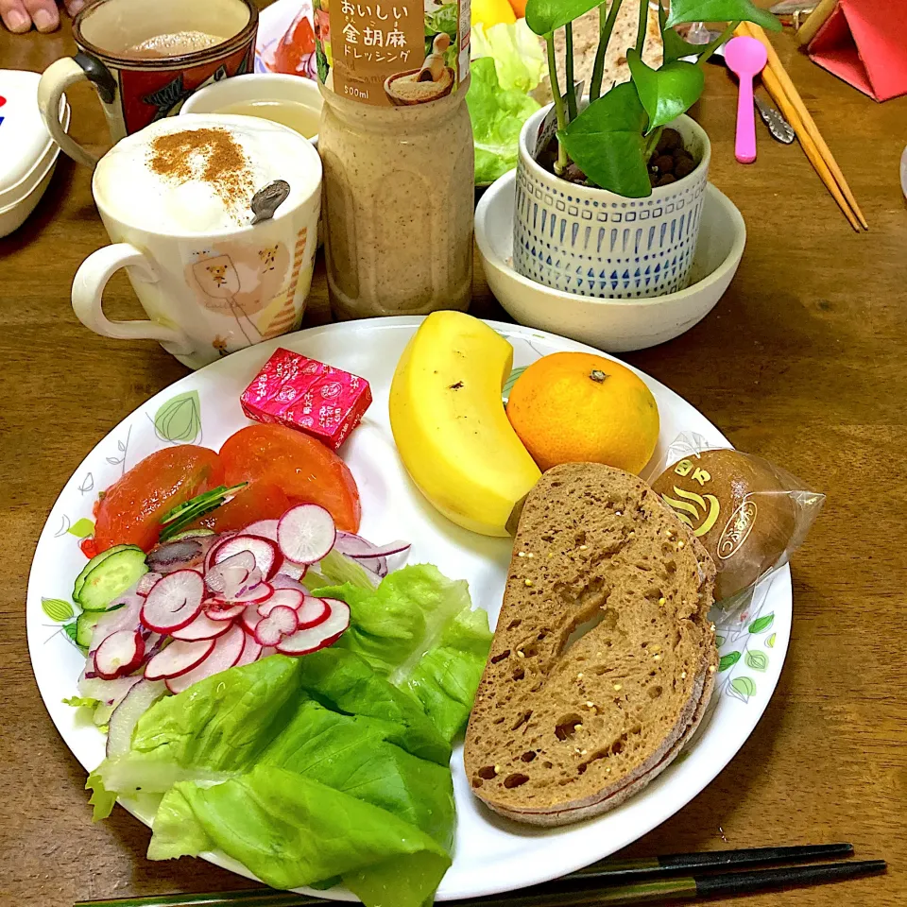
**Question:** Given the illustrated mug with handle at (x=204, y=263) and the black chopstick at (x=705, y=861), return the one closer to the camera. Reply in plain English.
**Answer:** Pretty sure it's the black chopstick.

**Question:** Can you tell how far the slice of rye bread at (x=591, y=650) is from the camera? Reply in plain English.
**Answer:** Looks like 47 centimeters.

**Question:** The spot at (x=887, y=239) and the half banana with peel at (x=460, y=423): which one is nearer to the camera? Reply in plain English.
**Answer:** The half banana with peel at (x=460, y=423), by the look of it.

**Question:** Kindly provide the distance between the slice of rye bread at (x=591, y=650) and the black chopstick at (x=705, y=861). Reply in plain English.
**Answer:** That's roughly 8 centimeters.

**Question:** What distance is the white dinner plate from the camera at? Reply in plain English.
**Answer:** Roughly 53 centimeters from the viewpoint.

